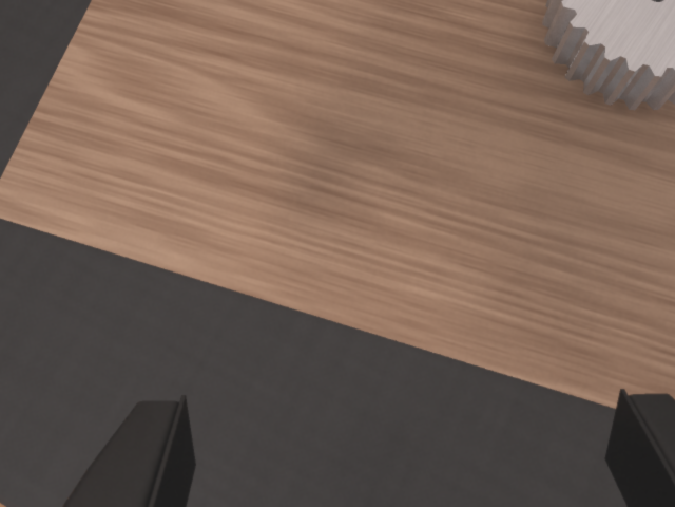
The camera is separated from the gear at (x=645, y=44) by 19 centimetres.
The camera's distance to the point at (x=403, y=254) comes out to 19 centimetres.
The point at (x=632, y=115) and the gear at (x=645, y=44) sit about 2 centimetres from each other.
